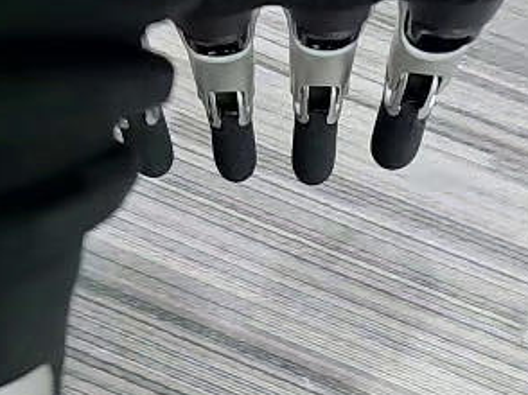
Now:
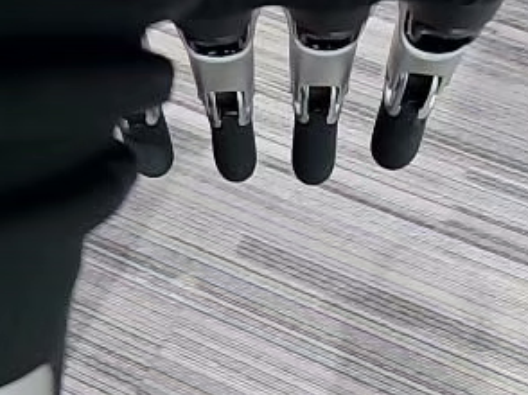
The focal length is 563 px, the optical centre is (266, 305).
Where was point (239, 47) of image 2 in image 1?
on the gripper
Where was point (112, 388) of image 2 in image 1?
hidden
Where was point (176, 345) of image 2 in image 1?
hidden
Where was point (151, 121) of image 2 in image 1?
on the gripper
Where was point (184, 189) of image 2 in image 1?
hidden
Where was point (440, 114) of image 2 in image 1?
out of view
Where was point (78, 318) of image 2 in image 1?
out of view
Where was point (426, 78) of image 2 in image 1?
on the gripper
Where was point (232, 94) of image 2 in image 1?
on the gripper
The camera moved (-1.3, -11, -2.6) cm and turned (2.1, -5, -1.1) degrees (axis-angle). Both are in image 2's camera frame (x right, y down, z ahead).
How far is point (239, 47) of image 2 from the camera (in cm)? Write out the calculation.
In image 1: it moves with the camera, so can't triangulate
Depth by eye ≈ 14.2 cm
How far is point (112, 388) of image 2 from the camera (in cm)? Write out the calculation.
In image 1: hidden, so can't triangulate
Depth by eye ≈ 61.7 cm
